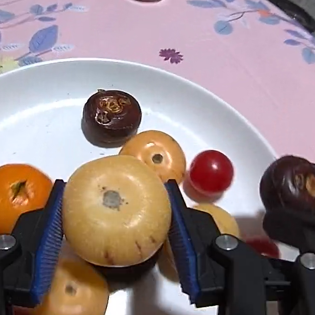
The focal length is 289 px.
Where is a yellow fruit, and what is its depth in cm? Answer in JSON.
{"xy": [116, 211], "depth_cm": 9.1}
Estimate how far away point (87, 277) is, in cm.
11.9
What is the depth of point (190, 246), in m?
0.078
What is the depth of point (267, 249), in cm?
14.0
